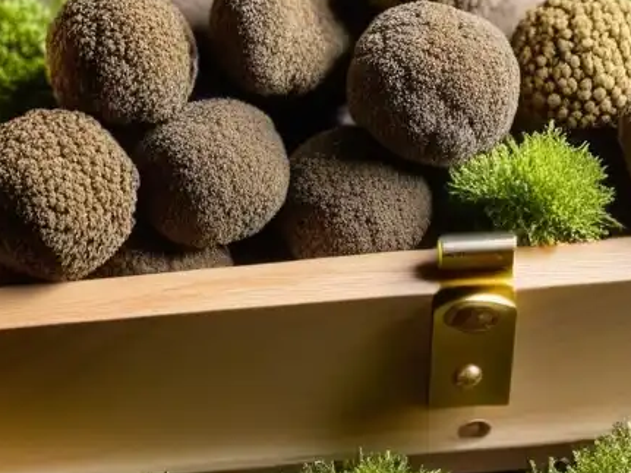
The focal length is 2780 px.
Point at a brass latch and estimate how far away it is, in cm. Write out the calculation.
Location: (473, 321)
Edges: (467, 406), (480, 235)
Size in pixels = sqrt((480 - 467)^2 + (406 - 235)^2) = 171 px
Actual size: about 3.7 cm
Distance = focal length * actual size / size in pixels = 2780 * 3.7 / 171 = 60.2 cm
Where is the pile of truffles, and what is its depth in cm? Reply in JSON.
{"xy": [394, 57], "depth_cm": 59.5}
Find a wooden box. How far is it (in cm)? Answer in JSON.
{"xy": [372, 314], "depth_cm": 59.0}
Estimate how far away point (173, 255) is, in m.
0.602
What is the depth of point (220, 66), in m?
0.626
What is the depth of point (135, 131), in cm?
61.2
